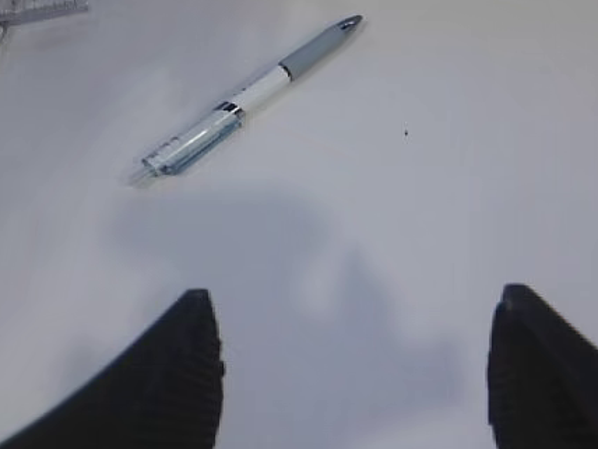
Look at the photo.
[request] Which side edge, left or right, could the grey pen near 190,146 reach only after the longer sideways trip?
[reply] Right.
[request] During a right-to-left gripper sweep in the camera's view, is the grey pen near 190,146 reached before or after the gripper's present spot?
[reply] After.
